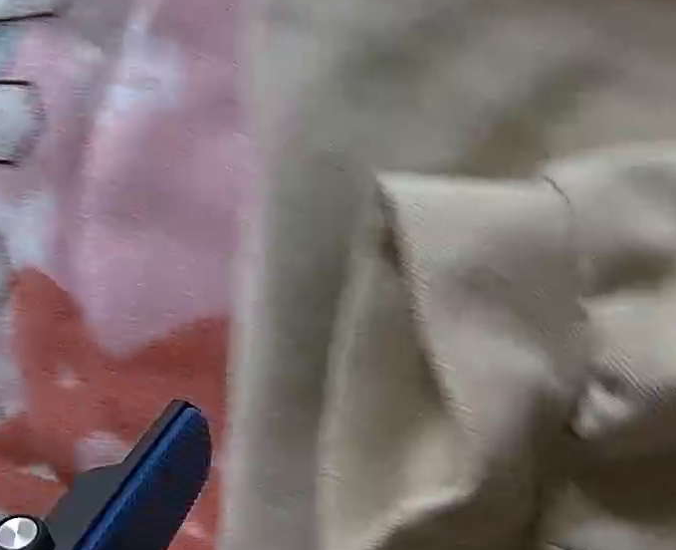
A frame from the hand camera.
Question: Do you think point (319,530) or point (105,536) is closer to the camera?
Answer: Point (105,536).

Question: Can you tell if the pink patterned blanket near (121,131) is more than 330 millimeters away from the camera? (yes/no)
Answer: No.

Question: Depth reading at point (11,212)?
Answer: 227 millimeters.

Question: Please tell me whether point (422,539) or point (98,408) is farther from the camera.
Answer: Point (98,408).

Question: What is the distance between the camera and point (310,290)?
Answer: 194 millimeters.

